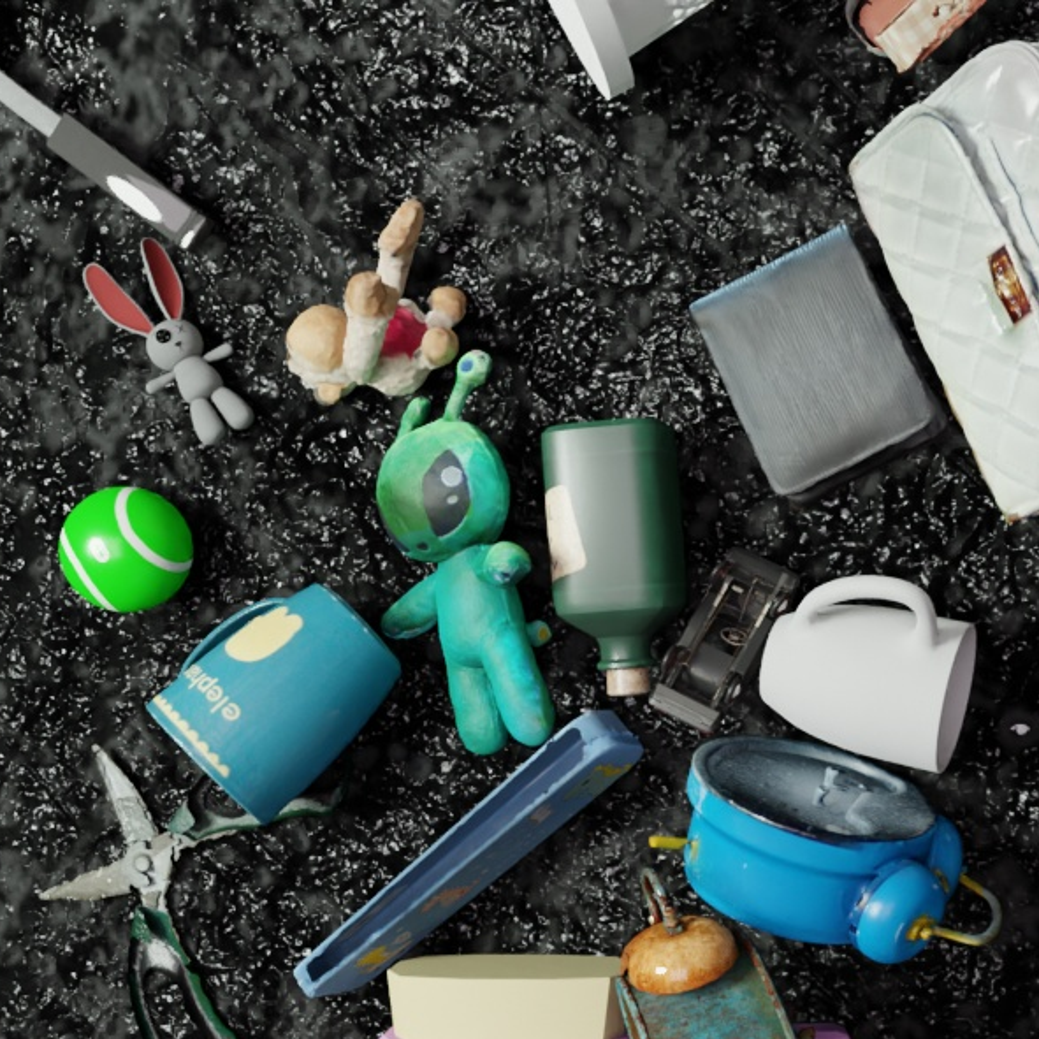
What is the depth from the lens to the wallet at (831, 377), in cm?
78.3
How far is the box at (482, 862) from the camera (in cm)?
80.6
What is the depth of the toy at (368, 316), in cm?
81.3
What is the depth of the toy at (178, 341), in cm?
84.7
